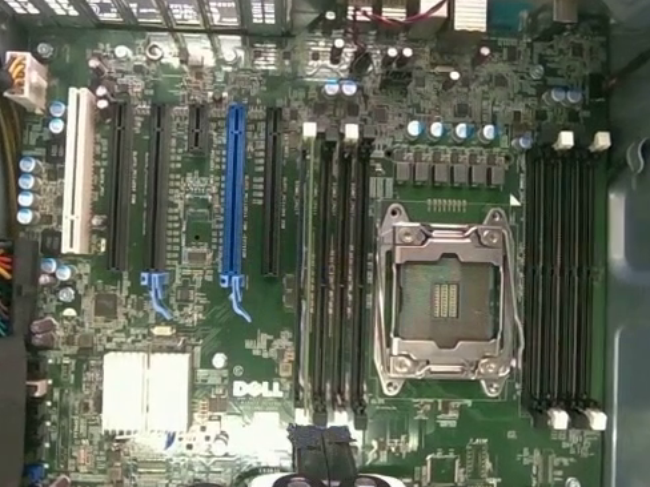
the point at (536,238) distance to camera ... 29 centimetres.
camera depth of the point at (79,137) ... 26 centimetres.
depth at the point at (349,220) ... 29 centimetres.
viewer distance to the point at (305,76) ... 29 centimetres.
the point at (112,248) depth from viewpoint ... 27 centimetres.
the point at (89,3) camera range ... 25 centimetres.
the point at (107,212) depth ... 27 centimetres.
